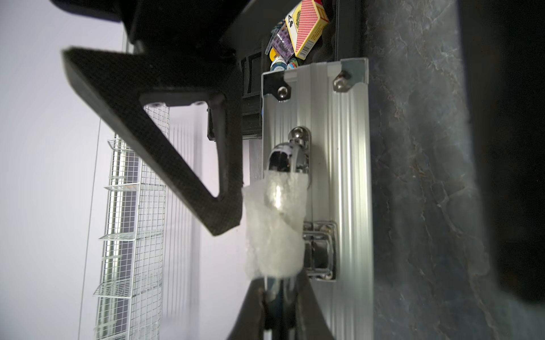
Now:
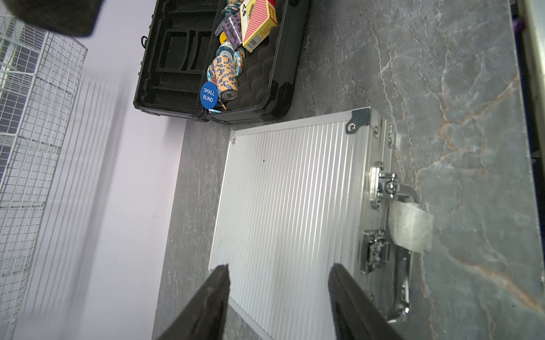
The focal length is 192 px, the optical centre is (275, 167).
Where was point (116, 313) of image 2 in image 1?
[222, 317]
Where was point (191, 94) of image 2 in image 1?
[252, 115]
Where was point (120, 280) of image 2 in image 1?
[221, 289]
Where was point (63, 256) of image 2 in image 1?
[179, 270]
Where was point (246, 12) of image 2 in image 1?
[293, 22]
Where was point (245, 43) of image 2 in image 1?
[298, 53]
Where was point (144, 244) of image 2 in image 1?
[233, 256]
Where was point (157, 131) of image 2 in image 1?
hidden
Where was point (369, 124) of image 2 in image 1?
moved
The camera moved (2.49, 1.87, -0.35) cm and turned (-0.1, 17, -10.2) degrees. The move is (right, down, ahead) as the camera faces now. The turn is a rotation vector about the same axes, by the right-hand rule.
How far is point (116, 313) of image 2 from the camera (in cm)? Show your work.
Match in image 1: (222, 317)
Lens distortion: small, but non-square pixels can throw off triangulation
Estimated depth ≈ 53.2 cm
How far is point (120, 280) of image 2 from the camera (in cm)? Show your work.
Match in image 1: (221, 289)
Lens distortion: small, but non-square pixels can throw off triangulation
Estimated depth ≈ 54.2 cm
